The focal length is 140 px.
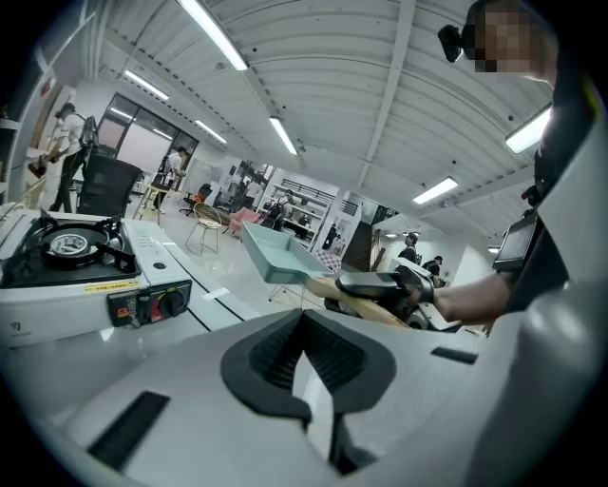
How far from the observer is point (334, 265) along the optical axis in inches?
126.84

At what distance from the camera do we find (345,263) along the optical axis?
4450mm

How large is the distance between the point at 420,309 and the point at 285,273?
181mm

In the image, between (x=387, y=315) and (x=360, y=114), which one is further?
(x=360, y=114)

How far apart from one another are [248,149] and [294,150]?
91.80 inches

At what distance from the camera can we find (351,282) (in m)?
0.161

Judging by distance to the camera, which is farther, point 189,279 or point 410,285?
point 189,279

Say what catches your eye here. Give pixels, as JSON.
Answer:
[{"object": "stove", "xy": [66, 266]}, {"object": "pan", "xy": [275, 257]}]

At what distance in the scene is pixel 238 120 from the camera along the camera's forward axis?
2771mm

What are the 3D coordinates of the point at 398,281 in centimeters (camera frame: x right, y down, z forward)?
(13.8, 5.6, 18.3)

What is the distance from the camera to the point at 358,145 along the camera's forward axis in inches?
92.83

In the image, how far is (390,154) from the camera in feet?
7.094

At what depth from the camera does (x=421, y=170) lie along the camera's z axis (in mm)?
2095

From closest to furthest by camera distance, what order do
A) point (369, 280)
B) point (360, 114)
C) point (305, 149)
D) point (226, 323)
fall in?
1. point (369, 280)
2. point (226, 323)
3. point (360, 114)
4. point (305, 149)

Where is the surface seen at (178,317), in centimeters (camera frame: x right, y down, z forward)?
(-22.1, 13.2, 18.8)

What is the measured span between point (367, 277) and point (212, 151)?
6.103m

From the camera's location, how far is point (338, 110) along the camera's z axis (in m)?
1.724

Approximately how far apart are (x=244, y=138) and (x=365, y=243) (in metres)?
5.117
